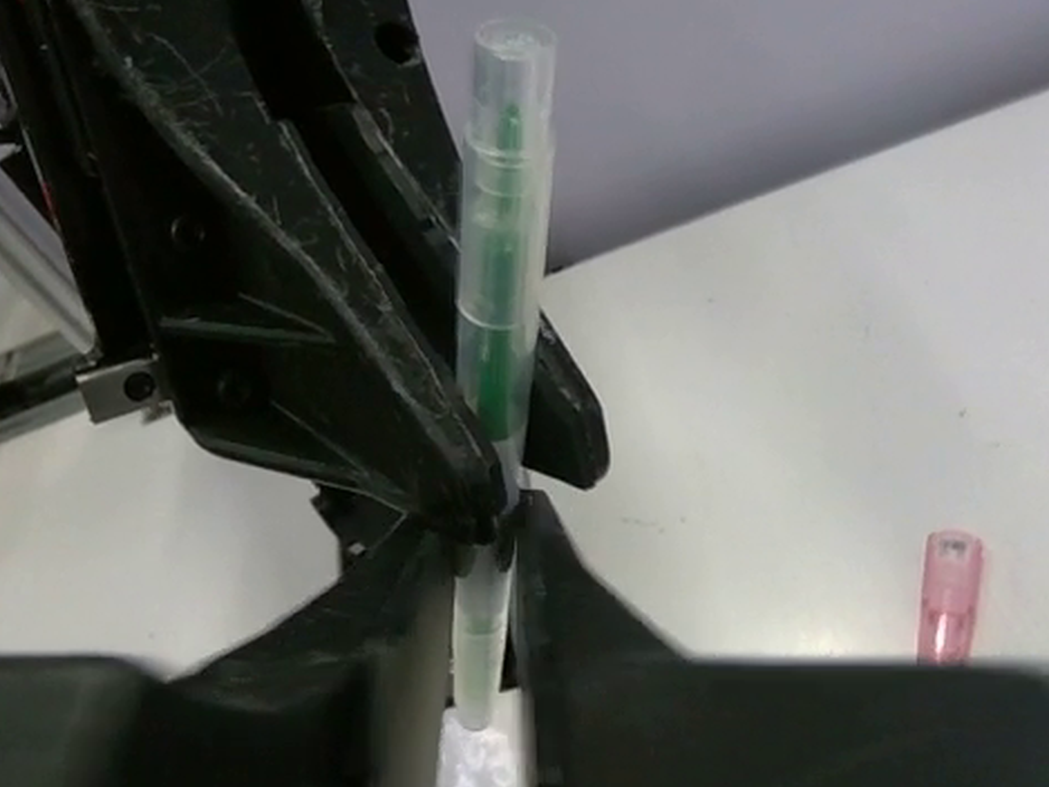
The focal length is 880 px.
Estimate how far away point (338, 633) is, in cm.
8.5
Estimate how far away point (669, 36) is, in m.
0.661
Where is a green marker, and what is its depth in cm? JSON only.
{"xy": [511, 133], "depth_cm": 9.1}
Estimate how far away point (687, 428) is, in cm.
58.0
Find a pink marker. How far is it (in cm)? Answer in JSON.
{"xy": [953, 553], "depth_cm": 45.1}
